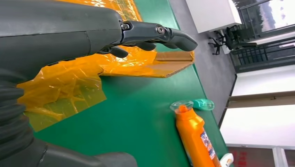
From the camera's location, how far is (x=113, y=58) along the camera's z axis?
302 mm

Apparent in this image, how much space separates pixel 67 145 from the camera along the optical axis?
229mm

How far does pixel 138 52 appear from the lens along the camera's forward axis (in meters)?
0.349
